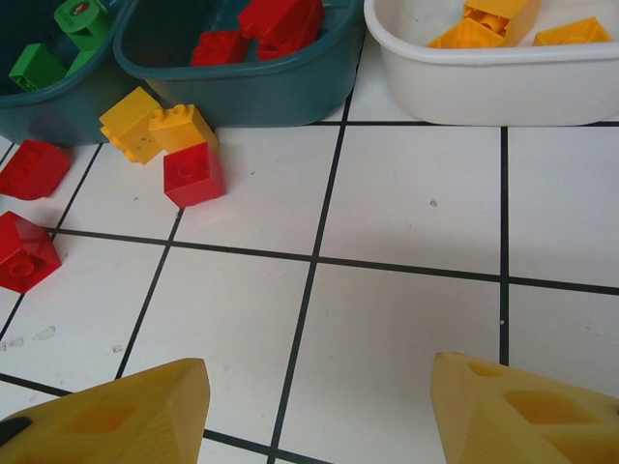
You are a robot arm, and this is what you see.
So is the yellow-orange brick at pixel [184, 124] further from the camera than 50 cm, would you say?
no

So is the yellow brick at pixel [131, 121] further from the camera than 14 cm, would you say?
yes

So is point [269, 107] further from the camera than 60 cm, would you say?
no

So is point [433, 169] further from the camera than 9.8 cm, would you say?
yes

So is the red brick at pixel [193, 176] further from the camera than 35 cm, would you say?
no

